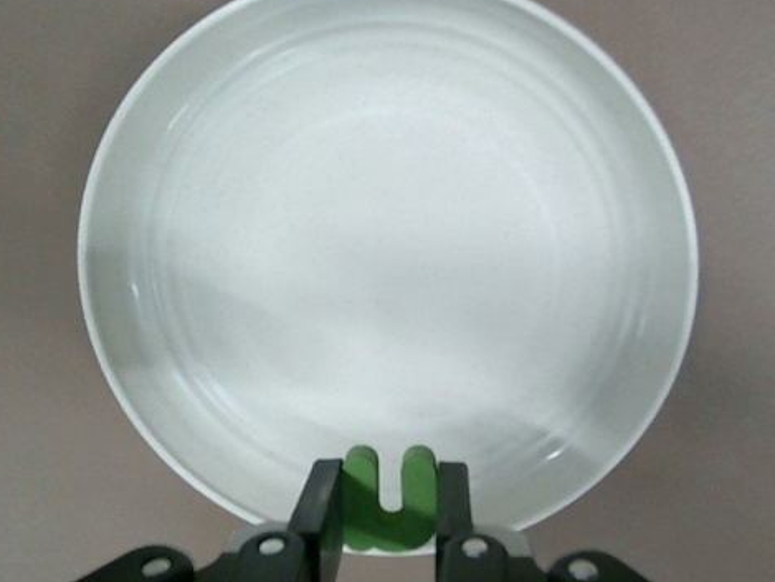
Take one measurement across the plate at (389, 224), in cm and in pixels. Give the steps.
True size ~ 19.5 cm
Edges: (80, 237), (696, 253)
Apparent size = sqrt((696 - 80)**2 + (253 - 237)**2) = 616 px
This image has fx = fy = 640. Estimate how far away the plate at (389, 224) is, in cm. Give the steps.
Depth = focal length * true size / apparent size = 640 * 19.5 / 616 = 20.3 cm
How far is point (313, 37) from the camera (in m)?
0.197
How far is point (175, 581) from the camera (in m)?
0.108
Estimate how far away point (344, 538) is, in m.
0.150
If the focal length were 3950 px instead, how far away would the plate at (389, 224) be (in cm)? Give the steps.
Depth = focal length * true size / apparent size = 3950 * 19.5 / 616 = 125.0 cm
